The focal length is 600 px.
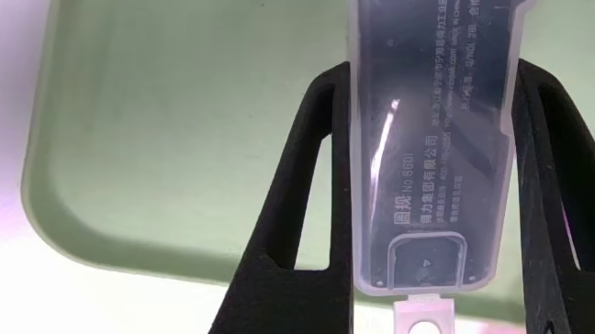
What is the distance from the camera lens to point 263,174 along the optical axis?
0.25 meters

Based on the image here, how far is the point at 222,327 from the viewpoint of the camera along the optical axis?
93 mm

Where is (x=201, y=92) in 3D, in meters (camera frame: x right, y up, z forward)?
(-0.036, 0.029, 0.232)

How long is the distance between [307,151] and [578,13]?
0.16 m

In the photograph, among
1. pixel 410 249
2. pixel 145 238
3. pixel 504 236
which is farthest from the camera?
pixel 504 236

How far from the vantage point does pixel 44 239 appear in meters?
0.25

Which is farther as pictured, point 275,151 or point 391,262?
point 275,151

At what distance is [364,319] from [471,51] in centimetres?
22.6

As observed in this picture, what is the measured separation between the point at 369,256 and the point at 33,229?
153 mm

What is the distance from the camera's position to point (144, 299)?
0.923ft

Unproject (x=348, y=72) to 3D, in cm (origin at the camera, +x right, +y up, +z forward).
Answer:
(1.3, 2.3, 14.5)

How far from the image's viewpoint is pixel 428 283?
175mm

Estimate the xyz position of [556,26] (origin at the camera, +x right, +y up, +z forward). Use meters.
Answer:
(0.107, 0.058, 0.230)

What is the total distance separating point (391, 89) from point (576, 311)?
6.8 cm

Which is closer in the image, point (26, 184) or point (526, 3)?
point (526, 3)

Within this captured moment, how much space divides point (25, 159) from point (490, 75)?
181mm

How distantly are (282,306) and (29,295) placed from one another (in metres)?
0.21

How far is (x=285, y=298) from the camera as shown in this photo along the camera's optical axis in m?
0.10

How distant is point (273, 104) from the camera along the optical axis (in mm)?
237

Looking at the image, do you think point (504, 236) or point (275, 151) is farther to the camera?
point (504, 236)

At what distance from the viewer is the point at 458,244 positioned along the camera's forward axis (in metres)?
0.17

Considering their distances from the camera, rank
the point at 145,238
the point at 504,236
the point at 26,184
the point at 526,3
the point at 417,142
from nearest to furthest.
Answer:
the point at 526,3, the point at 417,142, the point at 26,184, the point at 145,238, the point at 504,236

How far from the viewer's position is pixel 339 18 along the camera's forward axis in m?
0.22
